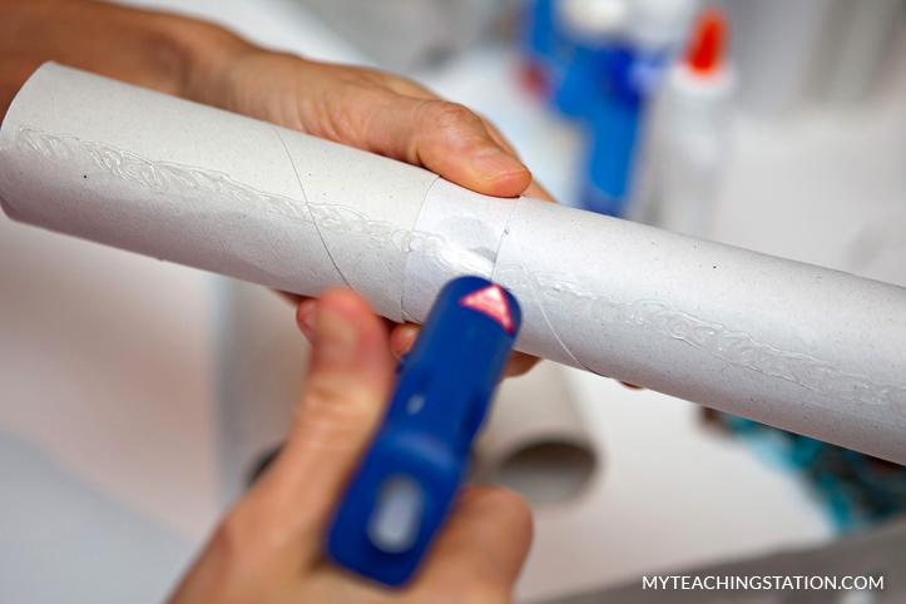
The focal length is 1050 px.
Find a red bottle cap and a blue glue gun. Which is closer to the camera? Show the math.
Red bottle cap: at (707, 41), depth ≈ 51.2 cm
Blue glue gun: at (425, 432), depth ≈ 28.9 cm
Depths: 28.9 < 51.2
Closer to the camera: blue glue gun
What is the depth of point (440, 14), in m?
0.690
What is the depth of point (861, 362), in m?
0.367
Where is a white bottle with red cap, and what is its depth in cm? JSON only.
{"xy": [689, 133], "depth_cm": 52.7}
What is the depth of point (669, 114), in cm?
52.9
